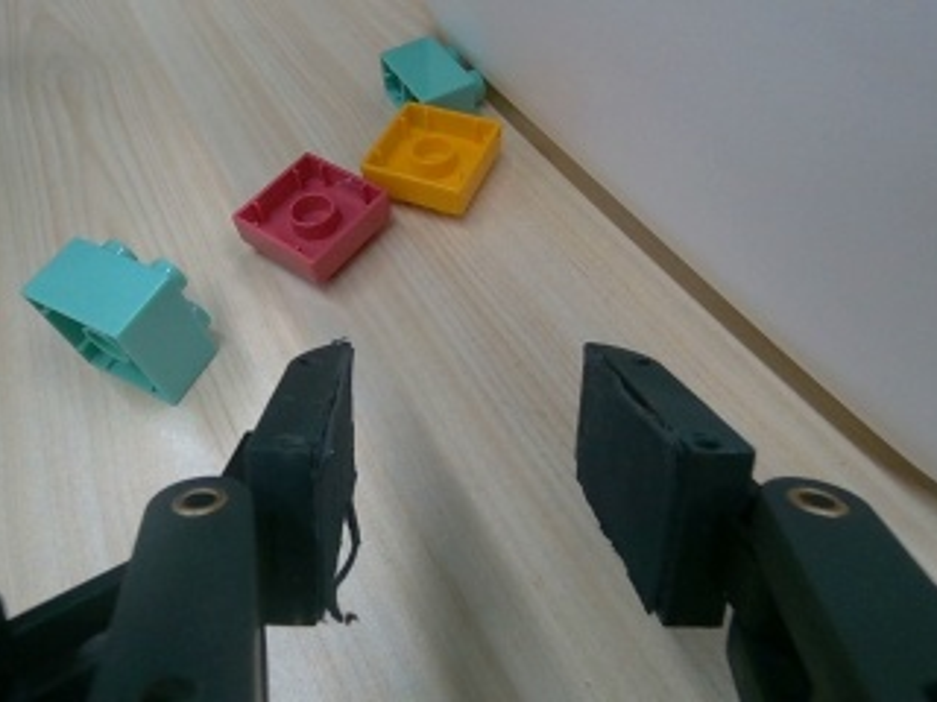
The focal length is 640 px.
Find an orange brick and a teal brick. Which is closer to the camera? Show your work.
Orange brick: pixel (431, 156), depth ~ 19.3 cm
Teal brick: pixel (121, 314), depth ~ 13.8 cm
Compare the depths: 13.8 < 19.3
Closer: teal brick
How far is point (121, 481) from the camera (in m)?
0.151
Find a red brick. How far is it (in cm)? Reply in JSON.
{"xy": [314, 214], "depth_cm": 18.4}
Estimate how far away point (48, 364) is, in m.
0.172
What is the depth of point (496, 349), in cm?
16.1
